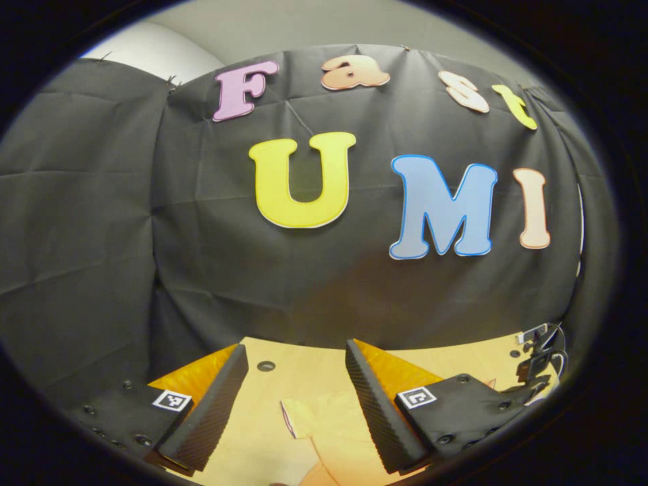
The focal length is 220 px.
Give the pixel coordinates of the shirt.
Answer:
(329, 425)

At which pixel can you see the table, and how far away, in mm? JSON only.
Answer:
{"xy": [308, 368], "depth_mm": 576}

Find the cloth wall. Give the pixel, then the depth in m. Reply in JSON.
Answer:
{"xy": [131, 222], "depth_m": 0.655}

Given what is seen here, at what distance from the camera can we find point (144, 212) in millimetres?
724

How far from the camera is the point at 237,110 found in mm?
718

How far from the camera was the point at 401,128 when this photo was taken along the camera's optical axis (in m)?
0.613

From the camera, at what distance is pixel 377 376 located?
0.301ft

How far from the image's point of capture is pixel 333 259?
0.663 meters

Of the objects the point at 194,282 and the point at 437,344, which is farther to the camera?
the point at 194,282

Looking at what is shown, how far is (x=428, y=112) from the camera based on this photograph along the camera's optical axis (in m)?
0.599

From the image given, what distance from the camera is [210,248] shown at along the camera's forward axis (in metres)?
0.728

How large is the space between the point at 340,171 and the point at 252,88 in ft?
2.127

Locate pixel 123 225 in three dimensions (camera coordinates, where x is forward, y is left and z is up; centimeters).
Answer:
(60.3, 82.4, 9.5)

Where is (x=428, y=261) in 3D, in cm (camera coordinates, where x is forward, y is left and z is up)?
(63.0, -33.7, -6.4)

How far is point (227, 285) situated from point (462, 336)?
920 millimetres

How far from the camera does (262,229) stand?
69.4 centimetres

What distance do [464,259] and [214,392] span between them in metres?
0.756

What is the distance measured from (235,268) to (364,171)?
57.7cm
